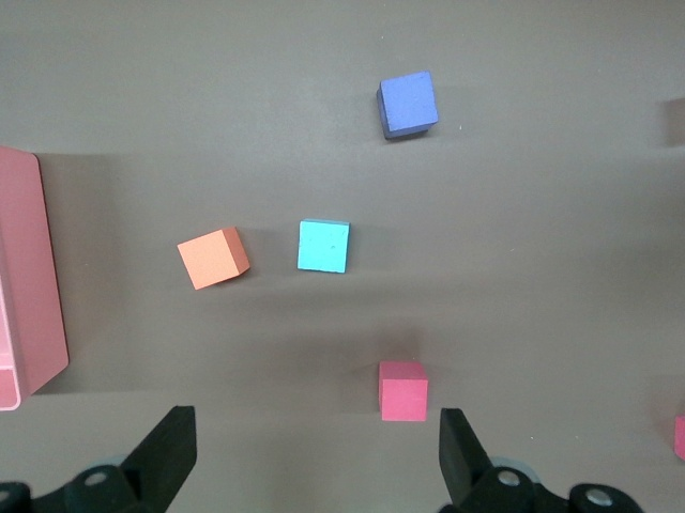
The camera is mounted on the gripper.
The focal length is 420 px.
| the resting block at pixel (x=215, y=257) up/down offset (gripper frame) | 0.037 meters up. |
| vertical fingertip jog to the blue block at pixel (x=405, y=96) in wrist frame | 0.224 meters up. |
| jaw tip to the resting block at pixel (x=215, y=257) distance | 0.378 meters. |
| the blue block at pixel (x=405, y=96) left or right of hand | Right. |
